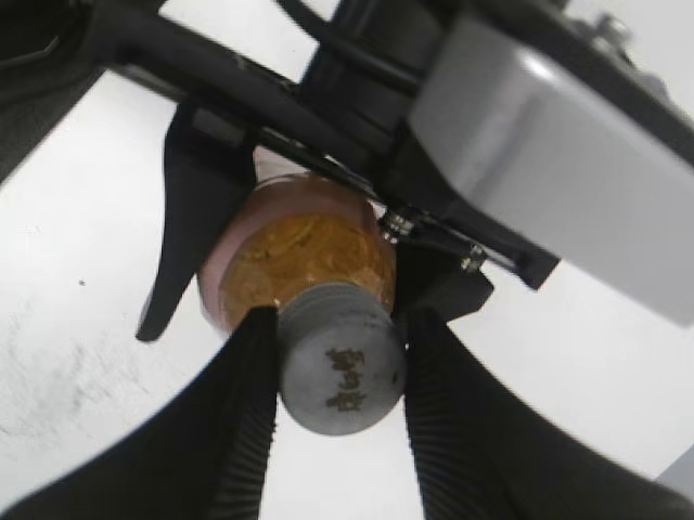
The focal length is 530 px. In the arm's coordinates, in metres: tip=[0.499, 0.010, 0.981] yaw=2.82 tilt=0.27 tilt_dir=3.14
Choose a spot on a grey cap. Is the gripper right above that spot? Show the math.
Grey cap: at (342, 363)
Going straight down, the gripper lands at: (345, 351)
Offset right in the image ≈ -0.003 m
Offset up in the image ≈ 0.003 m
Image right, in the arm's axes = (cos(yaw), sin(yaw)) = (cos(2.82), sin(2.82)) = (-0.949, 0.316)
Image up, in the arm's axes = (-sin(yaw), cos(yaw)) = (-0.316, -0.949)
Move = offset right · image right + offset up · image up = -0.003 · (-0.949, 0.316) + 0.003 · (-0.316, -0.949) = (0.002, -0.004) m
New position = tip + move = (0.499, 0.010) + (0.002, -0.004) = (0.501, 0.006) m
Distance to move = √(0.002² + (-0.004)²) = 0.004 m
Lined up (within 0.02 m)? 0.004 < 0.02, so yes
